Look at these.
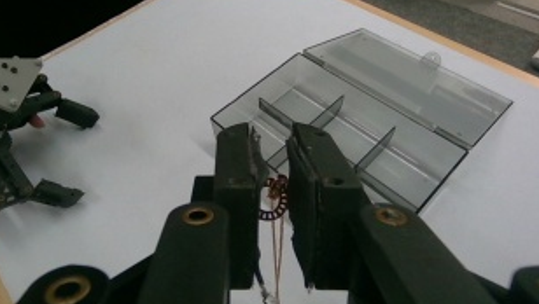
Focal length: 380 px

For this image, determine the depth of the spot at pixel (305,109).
~40.5 centimetres.
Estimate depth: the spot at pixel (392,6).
~161.1 centimetres.
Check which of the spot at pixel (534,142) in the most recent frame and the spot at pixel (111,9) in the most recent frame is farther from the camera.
The spot at pixel (111,9) in the most recent frame.
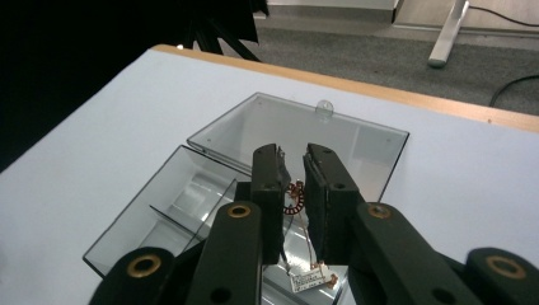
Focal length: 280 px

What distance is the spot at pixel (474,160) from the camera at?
~24.8 centimetres.
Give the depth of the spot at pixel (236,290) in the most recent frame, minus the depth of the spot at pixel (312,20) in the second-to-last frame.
-45.4 centimetres.
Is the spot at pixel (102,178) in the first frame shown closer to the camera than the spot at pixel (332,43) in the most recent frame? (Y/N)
Y.
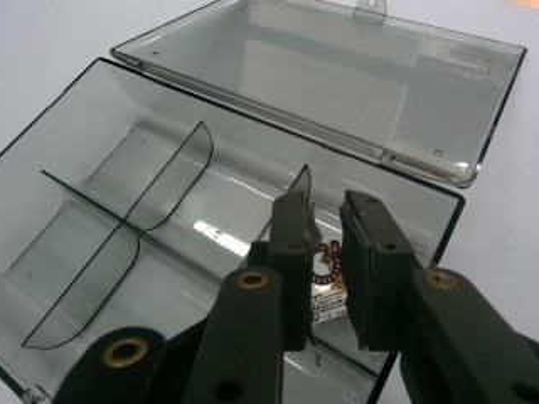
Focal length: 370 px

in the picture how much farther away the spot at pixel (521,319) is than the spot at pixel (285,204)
~3.1 centimetres.
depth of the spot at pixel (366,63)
~20.9 centimetres.
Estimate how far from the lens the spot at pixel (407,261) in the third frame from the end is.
~6.2 centimetres.
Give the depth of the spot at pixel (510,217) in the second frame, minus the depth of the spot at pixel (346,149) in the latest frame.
8.0 centimetres.
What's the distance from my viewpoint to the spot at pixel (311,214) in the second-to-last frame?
~9.0 centimetres.
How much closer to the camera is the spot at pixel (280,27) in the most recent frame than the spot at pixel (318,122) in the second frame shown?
6.9 centimetres.
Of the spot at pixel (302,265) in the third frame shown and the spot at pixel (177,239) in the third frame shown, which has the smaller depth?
The spot at pixel (302,265) in the third frame shown.
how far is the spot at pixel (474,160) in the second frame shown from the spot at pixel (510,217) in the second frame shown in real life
~5.5 centimetres.
